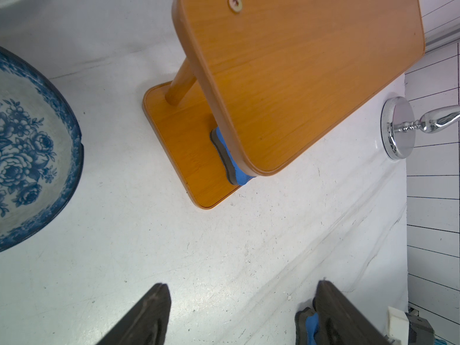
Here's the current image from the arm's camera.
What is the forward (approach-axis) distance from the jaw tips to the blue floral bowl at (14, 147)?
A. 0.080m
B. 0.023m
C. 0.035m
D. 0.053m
A
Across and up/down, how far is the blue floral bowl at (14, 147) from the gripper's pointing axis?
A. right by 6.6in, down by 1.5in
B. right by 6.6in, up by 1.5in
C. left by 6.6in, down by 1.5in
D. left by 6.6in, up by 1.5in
D
